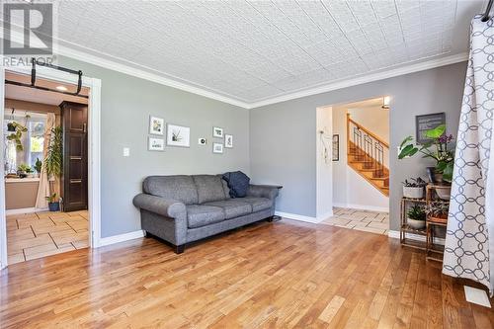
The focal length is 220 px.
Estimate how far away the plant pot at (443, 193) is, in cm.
248.6
